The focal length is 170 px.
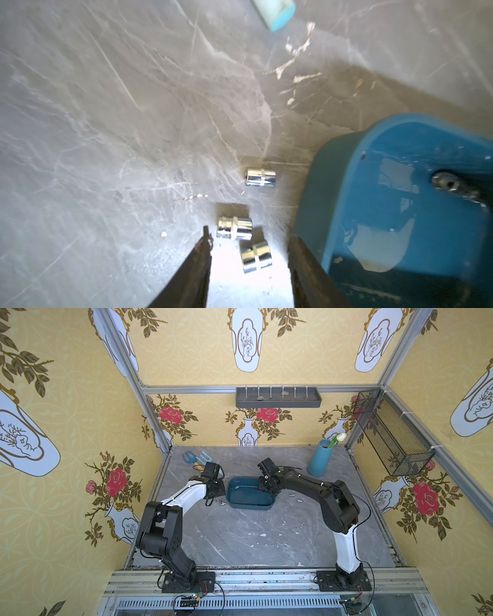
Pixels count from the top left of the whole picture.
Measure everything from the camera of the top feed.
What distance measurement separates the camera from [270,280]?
0.164 meters

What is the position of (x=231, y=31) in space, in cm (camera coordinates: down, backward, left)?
(-9.7, -15.0, 1.4)

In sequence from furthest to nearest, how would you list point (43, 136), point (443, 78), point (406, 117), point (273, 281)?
point (443, 78)
point (273, 281)
point (43, 136)
point (406, 117)

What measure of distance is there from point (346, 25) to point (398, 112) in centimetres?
9.9

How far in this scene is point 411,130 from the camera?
4.75 inches

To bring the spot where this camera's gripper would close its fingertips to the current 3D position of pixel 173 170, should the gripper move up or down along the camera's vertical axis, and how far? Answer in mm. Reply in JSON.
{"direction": "up", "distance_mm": 34}

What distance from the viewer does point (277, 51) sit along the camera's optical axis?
0.157 meters

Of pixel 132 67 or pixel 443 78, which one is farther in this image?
pixel 443 78

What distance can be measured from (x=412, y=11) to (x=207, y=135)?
9.58 inches

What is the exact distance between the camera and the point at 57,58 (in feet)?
0.428

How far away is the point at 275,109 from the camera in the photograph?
0.520ft

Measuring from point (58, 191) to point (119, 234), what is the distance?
5.5cm

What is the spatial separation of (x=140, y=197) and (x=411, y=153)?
0.252 meters

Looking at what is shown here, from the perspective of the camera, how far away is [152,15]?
140 mm

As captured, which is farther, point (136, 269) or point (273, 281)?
point (273, 281)

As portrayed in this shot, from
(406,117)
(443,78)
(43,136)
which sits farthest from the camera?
(443,78)

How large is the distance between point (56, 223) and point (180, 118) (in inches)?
4.81

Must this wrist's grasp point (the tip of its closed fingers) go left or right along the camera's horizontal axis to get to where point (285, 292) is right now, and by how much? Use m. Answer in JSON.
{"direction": "right", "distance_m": 0.037}

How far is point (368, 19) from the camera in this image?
0.171m

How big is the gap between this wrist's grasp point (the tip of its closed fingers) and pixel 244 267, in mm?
64

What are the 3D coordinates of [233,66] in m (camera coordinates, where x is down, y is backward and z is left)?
(-0.068, -0.151, 0.012)

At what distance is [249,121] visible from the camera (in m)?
0.155

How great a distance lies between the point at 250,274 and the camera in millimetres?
161

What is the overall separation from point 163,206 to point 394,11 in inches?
11.24

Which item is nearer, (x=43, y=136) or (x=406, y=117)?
(x=406, y=117)

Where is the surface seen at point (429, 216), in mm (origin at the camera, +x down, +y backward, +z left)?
(67, -186, -197)

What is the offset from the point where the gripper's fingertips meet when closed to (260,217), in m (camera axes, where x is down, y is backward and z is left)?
(0.009, -0.065, -0.013)
